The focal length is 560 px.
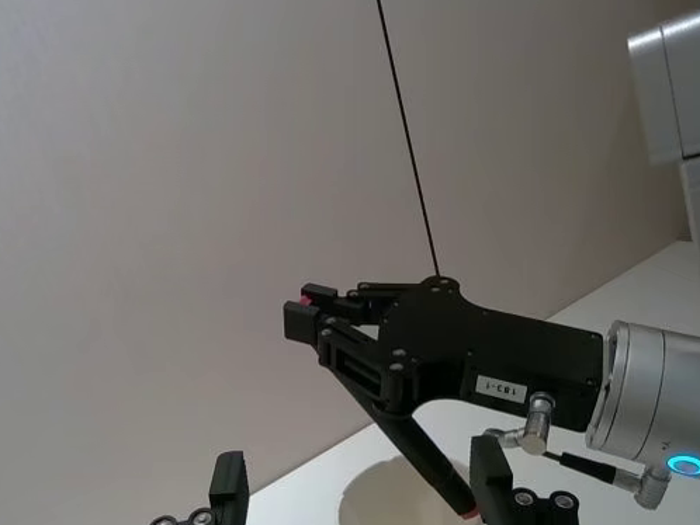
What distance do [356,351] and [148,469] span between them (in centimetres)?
33.3

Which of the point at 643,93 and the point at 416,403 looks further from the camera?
the point at 416,403

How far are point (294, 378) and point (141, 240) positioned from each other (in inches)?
7.76

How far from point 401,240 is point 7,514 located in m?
0.421

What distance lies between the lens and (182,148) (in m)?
0.451

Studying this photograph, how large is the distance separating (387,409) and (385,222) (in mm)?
343

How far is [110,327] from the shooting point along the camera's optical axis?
1.453 feet

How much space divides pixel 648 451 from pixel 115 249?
15.13 inches

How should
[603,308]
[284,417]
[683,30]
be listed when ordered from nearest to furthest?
[683,30] → [284,417] → [603,308]

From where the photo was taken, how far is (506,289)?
0.664 m

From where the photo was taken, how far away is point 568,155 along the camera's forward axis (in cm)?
66.9

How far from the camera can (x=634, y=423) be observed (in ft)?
0.689

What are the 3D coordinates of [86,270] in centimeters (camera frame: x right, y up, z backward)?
(-20.6, -0.6, -42.7)

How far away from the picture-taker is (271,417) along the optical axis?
53.1cm

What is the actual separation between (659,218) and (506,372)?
0.678 m

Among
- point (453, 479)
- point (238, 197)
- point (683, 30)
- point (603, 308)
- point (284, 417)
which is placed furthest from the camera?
point (603, 308)

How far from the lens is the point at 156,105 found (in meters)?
0.436

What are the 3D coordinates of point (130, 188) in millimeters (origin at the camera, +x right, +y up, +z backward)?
(-174, 58, -435)

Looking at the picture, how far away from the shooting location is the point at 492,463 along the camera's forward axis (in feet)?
0.531

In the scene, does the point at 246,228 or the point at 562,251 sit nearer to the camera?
the point at 246,228

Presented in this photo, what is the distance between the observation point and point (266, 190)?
0.493 metres

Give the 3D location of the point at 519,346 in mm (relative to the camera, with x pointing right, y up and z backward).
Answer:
(71, -35, -233)

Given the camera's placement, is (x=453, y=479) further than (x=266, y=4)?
No
